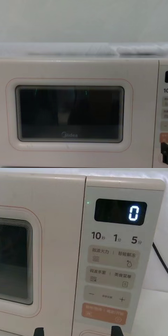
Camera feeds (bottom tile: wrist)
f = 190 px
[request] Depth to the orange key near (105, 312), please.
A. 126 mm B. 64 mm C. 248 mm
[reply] C
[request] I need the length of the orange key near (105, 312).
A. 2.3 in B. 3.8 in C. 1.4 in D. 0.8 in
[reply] A
